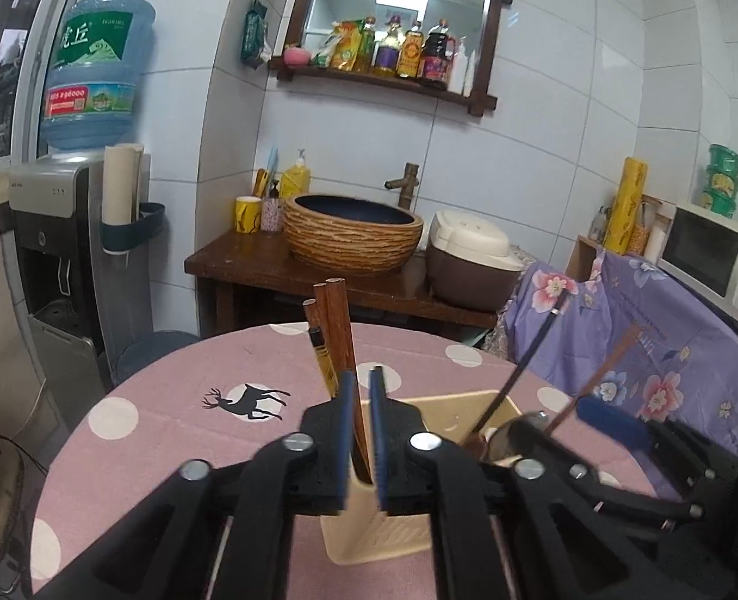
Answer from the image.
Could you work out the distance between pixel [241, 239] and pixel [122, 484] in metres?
0.816 meters

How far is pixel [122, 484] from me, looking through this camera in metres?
0.230 meters

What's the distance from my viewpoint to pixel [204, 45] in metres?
0.567 meters

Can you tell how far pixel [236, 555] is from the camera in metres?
0.045 meters

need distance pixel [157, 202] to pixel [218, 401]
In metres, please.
0.655 meters

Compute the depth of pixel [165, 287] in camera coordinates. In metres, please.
0.851 meters

